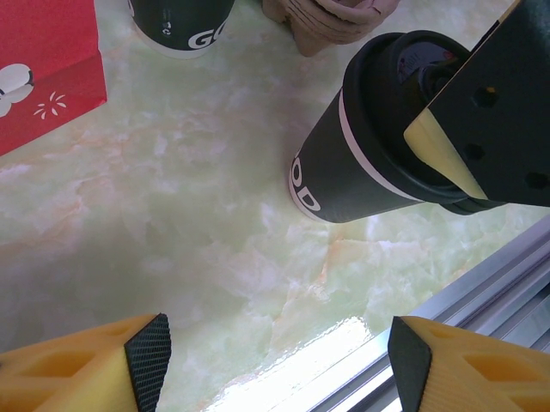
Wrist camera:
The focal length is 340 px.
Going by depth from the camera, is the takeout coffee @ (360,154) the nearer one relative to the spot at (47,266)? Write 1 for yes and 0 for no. 1
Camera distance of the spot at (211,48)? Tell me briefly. I'd estimate 26.0 cm.
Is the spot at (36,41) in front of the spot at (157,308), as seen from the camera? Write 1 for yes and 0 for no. 1
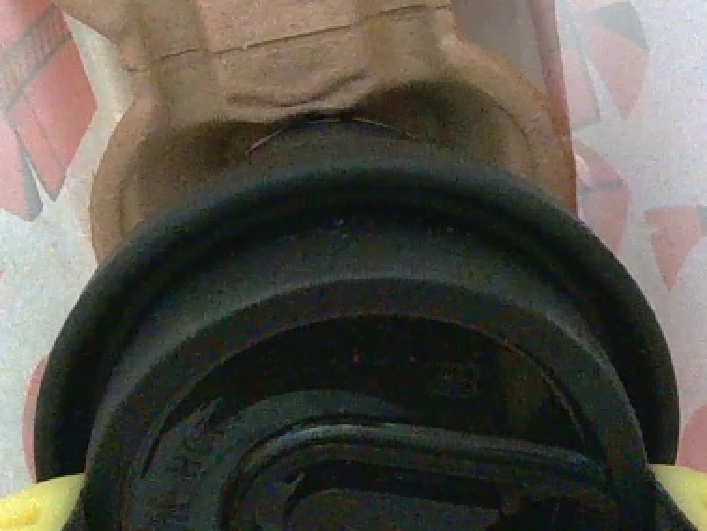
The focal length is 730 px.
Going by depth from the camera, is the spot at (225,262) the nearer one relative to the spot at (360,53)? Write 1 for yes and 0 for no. 1
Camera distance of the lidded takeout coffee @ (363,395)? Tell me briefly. I'd estimate 8.2 cm.
